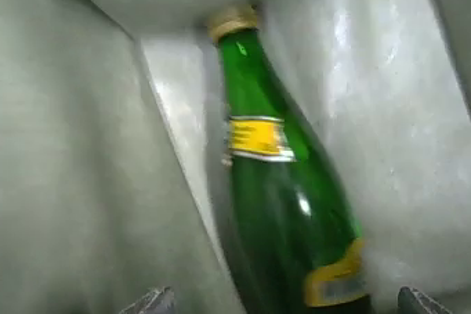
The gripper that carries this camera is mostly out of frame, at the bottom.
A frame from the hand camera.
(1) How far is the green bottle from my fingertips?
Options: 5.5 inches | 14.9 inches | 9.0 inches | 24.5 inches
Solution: 5.5 inches
